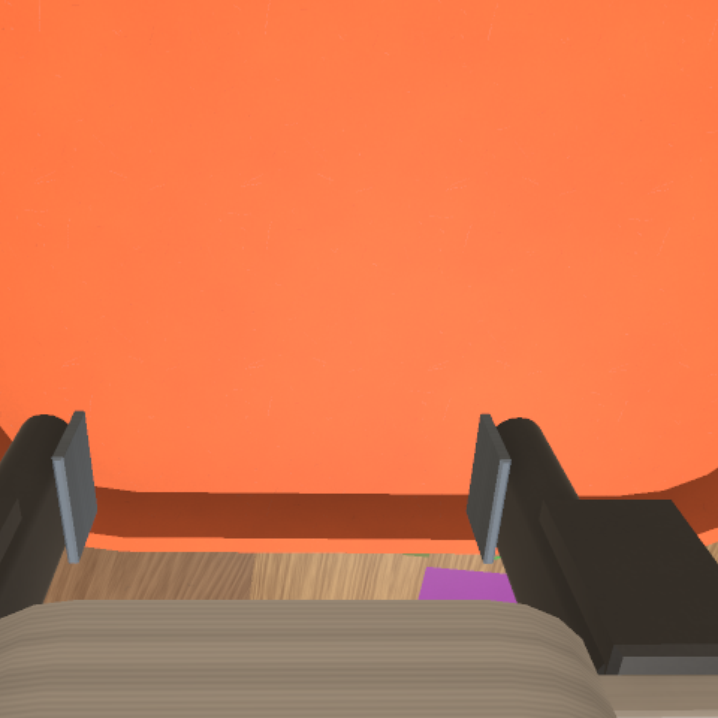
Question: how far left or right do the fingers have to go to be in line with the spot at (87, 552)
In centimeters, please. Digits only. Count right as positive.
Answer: -7.5

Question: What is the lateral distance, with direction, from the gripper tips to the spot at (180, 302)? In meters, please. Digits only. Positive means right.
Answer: -0.032

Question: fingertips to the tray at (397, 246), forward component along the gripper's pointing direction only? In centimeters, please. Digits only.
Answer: 8.8

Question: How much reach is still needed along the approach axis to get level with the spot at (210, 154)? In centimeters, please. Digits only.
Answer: 8.9

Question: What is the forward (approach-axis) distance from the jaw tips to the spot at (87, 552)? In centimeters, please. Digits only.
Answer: 9.4

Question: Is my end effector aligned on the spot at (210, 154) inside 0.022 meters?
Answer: Nope

